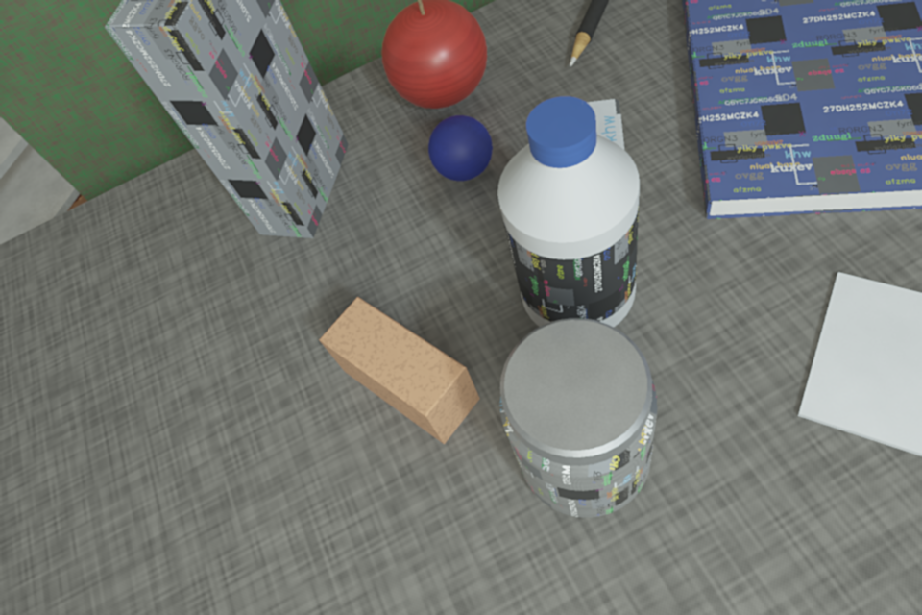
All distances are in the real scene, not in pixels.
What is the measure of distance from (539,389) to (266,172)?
23.1 cm

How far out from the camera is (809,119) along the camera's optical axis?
426mm

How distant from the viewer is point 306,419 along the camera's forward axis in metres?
0.411

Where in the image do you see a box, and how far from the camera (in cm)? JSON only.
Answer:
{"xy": [401, 369], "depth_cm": 36.5}

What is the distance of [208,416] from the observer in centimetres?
42.5

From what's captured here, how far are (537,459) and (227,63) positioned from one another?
0.260m

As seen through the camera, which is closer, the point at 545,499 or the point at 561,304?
the point at 545,499

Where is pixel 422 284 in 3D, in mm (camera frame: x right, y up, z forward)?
(-25, 14, 443)

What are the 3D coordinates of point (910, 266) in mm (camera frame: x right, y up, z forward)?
(248, 23, 385)

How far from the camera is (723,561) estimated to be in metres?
0.330

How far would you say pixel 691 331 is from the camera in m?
0.392

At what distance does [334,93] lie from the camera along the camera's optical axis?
21.62 inches

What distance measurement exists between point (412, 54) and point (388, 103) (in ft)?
0.236

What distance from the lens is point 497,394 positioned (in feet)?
1.297

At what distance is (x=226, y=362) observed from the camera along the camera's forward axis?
44.2cm

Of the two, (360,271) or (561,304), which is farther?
(360,271)

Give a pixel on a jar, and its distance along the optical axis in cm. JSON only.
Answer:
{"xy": [580, 415], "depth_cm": 28.0}

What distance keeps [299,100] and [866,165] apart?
0.343 m

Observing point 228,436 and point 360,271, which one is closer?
point 228,436
